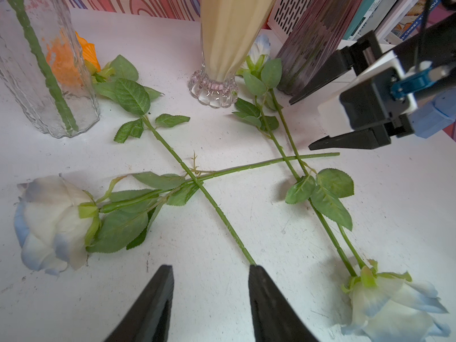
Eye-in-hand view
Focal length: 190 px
Would the white-blue rose near (x=52, y=229) survive a crop that discards the right half of the image? Yes
Taking the gripper as zero, is the white-blue rose near (x=52, y=229)'s sideways error toward the camera's left or right? Left
